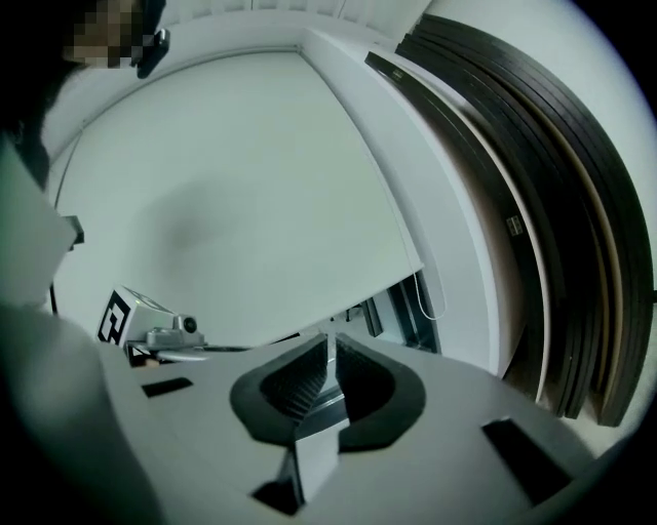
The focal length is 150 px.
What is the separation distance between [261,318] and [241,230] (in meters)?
0.301

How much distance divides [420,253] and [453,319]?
0.306 meters

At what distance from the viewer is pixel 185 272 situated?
0.421 metres

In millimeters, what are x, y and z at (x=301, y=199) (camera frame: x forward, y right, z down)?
(525, -102, -216)

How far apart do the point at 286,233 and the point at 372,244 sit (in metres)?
0.310

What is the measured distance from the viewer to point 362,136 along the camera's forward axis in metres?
0.596

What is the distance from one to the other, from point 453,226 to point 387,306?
626mm

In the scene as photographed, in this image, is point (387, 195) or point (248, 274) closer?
point (248, 274)

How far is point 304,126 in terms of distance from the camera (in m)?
0.552

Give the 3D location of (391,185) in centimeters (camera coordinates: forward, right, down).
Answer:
(58.3, 25.5, -31.3)

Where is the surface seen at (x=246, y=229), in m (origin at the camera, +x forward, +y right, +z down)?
(0.478, -0.279, -0.104)

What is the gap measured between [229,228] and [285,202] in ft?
0.700

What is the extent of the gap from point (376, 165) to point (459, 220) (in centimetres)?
40.5

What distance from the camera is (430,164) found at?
0.401m

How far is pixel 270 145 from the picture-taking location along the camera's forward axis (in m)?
0.517

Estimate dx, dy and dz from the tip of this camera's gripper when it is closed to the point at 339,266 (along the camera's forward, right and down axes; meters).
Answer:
(0.427, 0.039, -0.033)

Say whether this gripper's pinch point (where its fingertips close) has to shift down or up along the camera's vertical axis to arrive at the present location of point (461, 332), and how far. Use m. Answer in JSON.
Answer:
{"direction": "down", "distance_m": 0.242}

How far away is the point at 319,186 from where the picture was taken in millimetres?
543

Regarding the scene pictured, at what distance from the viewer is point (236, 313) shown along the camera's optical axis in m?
0.452

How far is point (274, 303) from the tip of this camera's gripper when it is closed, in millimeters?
422

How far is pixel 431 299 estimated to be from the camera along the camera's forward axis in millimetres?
593

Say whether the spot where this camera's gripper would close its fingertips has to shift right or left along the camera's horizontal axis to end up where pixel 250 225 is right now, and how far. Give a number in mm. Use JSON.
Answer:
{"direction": "left", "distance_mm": 259}

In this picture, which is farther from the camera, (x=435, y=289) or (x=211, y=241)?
(x=435, y=289)

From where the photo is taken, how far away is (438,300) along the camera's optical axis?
0.559 meters
